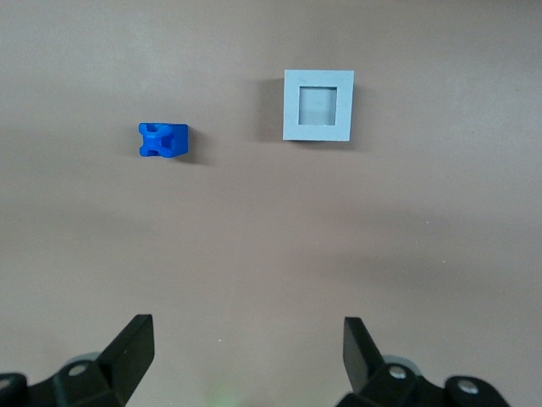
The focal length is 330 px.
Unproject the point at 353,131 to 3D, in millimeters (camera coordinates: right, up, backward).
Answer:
(124, 115, -514)

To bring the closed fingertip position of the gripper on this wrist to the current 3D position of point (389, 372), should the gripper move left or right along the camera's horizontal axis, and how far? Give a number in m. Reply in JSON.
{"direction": "right", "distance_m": 0.045}

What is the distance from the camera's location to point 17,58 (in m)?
0.499

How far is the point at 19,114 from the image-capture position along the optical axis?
519mm

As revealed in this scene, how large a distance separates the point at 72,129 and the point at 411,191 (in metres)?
0.560

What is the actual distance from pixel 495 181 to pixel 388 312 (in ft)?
0.936

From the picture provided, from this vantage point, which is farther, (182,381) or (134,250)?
(182,381)

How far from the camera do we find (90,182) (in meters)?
0.544

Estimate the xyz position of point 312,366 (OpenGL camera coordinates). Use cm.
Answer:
(7.2, -30.9, -61.7)

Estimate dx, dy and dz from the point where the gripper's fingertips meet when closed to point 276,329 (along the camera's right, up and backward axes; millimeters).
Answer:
(13, -178, -445)

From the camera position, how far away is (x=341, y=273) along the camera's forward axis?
0.571 metres

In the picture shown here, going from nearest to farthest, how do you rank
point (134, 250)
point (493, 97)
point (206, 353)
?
point (493, 97) → point (134, 250) → point (206, 353)

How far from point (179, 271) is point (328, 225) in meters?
0.272

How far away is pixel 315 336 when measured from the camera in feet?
1.973

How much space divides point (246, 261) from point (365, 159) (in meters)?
0.263

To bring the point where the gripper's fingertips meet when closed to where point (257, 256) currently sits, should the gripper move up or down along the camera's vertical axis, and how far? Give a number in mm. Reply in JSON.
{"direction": "down", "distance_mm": 38}

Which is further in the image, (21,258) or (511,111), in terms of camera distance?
(21,258)

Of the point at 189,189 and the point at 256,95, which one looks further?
the point at 189,189

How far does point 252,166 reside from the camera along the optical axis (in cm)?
53.2

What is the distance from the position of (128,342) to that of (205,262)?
46.6 cm

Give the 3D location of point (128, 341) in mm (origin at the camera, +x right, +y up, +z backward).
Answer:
(-53, -49, -116)

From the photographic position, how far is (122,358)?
0.359 ft

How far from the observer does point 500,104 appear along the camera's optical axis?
499 mm

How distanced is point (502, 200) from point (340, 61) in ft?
1.150

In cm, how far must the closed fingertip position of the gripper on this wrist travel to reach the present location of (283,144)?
39.7

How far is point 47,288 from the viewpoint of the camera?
592mm

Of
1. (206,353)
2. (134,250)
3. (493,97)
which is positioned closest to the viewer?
(493,97)
